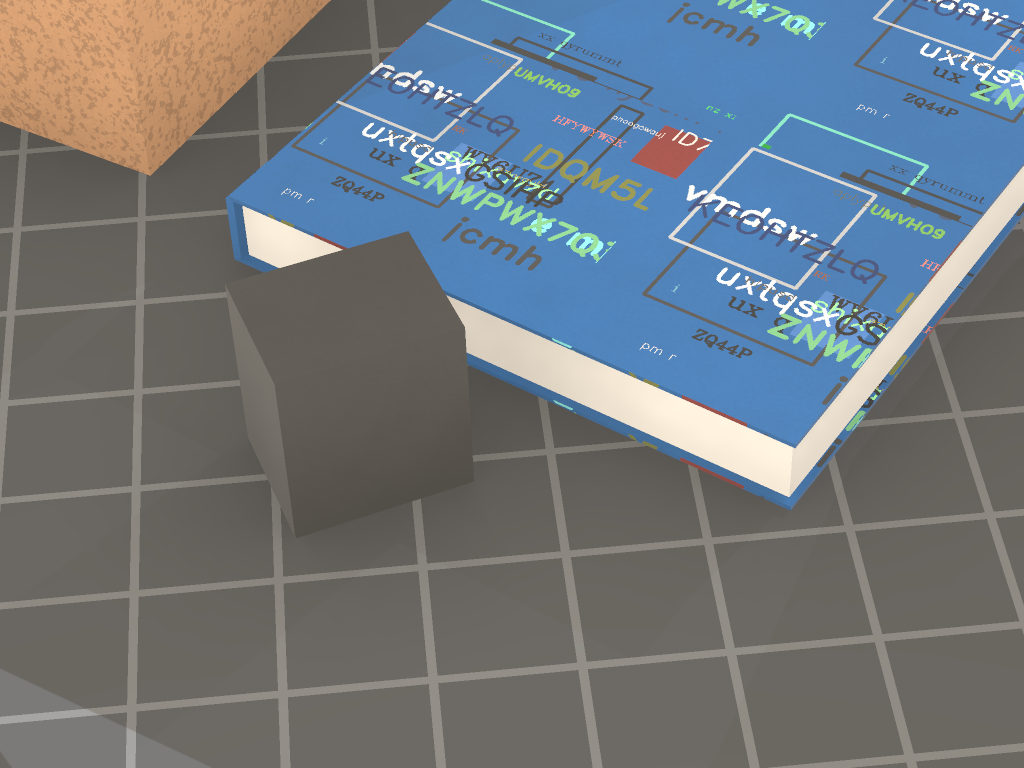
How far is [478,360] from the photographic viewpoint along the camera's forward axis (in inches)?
19.24

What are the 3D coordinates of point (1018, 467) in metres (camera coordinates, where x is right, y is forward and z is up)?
(0.097, 0.465, -0.016)

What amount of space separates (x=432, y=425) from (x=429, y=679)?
0.05m

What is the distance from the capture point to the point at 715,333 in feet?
1.53

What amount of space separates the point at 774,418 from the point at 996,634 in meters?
0.06

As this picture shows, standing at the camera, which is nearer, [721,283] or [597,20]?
[721,283]

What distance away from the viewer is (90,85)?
1.724ft

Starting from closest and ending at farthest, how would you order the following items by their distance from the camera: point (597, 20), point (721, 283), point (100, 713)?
1. point (100, 713)
2. point (721, 283)
3. point (597, 20)

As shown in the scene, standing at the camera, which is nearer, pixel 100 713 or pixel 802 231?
pixel 100 713

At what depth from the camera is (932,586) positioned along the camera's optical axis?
44.4cm

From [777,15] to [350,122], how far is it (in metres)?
0.10

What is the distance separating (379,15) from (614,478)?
16.0 centimetres

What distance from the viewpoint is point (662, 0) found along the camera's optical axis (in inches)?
21.49

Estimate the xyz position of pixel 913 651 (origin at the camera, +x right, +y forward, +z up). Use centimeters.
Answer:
(7.2, 43.4, -4.8)

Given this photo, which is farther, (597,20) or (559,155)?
(597,20)

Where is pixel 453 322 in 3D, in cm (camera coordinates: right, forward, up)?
(-1.1, 43.9, 1.1)

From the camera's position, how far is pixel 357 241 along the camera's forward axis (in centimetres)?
49.0

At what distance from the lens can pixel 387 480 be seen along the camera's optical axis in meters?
0.46

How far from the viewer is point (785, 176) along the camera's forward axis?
0.50 meters

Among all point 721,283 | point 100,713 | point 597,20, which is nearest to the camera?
point 100,713

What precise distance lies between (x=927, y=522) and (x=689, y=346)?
5.6 cm

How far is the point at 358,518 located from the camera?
1.510 feet

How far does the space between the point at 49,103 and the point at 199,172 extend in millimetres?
37
